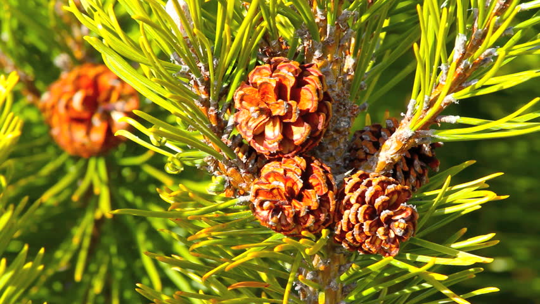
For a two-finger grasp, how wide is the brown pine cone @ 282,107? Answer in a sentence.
The breadth of the brown pine cone @ 282,107 is about 3.9cm.
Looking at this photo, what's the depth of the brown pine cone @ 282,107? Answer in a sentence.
The distance from the camera to the brown pine cone @ 282,107 is 33.5cm.
